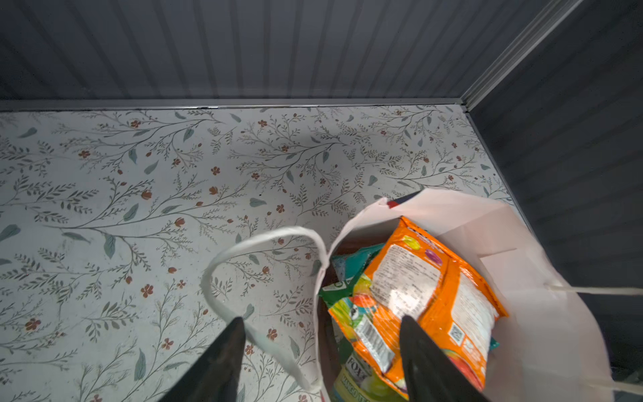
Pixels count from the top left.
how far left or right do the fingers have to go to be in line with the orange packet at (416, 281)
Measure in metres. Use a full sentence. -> Relative to the jaws, the side-to-side position of the orange packet at (416, 281) is 0.083m right.
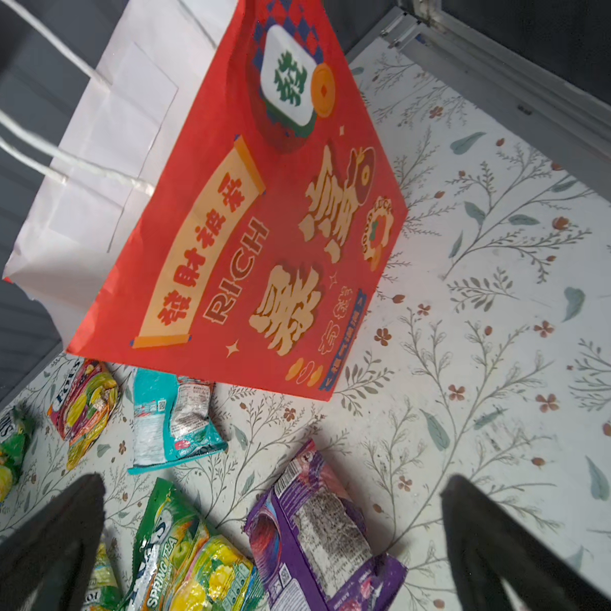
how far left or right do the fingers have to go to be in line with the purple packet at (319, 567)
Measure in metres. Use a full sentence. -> Relative to the jaws, the side-to-side position of the purple packet at (319, 567) is 0.034m right.
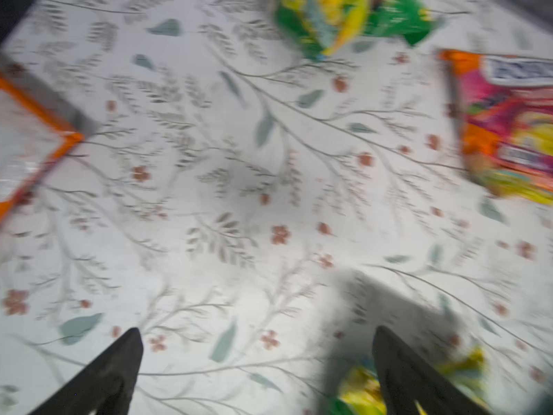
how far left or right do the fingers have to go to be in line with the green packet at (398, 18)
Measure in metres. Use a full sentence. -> Relative to the jaws, the side-to-side position of the green packet at (398, 18) is 0.123m right.
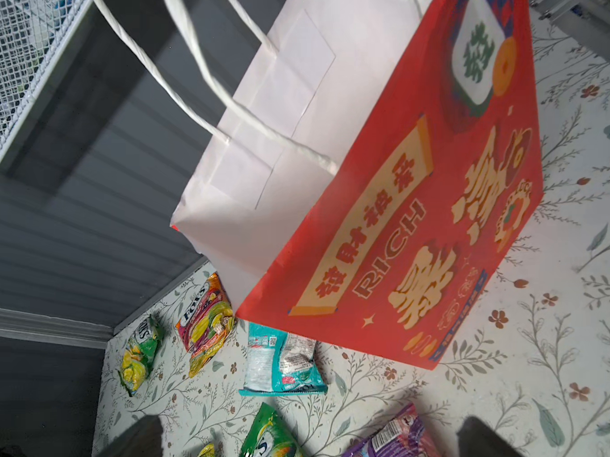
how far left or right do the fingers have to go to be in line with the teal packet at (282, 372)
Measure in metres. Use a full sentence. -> Relative to the jaws, the side-to-side position of the teal packet at (282, 372) is 0.042m left.
